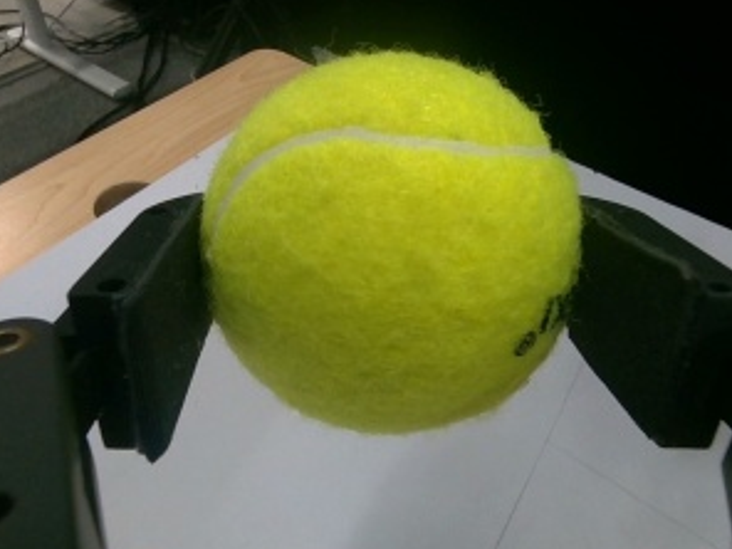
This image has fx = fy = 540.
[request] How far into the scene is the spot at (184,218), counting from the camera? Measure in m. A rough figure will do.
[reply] 0.10 m
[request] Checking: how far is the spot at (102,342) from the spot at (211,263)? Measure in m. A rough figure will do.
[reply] 0.03 m
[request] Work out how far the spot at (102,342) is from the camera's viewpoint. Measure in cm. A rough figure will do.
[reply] 8 cm
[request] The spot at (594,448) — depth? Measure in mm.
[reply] 282 mm
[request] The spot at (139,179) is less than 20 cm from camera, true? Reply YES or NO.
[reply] NO
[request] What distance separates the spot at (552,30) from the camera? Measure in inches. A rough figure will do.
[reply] 38 in
